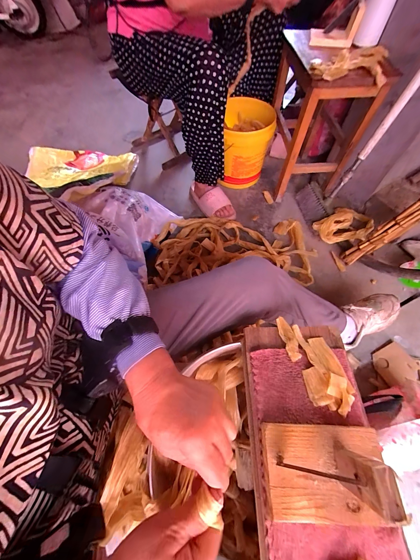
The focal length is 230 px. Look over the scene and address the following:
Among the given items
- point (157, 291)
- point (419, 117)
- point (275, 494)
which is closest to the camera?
point (275, 494)

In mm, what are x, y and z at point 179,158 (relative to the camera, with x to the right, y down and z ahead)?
(-140, -562, 1043)

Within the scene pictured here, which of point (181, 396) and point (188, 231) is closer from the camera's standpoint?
point (181, 396)

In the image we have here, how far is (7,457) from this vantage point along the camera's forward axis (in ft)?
0.615

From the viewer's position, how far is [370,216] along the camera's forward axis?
2.795 feet

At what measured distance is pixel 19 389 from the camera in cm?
18.3

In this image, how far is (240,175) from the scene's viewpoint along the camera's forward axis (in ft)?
3.127

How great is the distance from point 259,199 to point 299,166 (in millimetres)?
196

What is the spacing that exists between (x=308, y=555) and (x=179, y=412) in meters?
0.217

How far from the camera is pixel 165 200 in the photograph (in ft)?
3.145

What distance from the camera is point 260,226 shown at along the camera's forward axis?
901mm

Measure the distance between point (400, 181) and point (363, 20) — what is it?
0.510m

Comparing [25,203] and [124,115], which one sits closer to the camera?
[25,203]

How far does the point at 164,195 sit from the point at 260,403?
2.913 feet

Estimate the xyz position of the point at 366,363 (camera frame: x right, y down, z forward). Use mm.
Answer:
(446, 238, 644)

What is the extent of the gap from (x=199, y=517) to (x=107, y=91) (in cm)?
188.8

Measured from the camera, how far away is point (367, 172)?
0.826 meters

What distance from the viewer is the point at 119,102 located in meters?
1.322

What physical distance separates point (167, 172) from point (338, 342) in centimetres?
98.1

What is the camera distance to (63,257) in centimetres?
24.2

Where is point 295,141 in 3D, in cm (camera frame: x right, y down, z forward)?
(28.3, -46.0, 74.8)

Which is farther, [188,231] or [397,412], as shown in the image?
[188,231]

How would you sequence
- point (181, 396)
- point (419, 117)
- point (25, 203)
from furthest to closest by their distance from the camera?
1. point (419, 117)
2. point (181, 396)
3. point (25, 203)
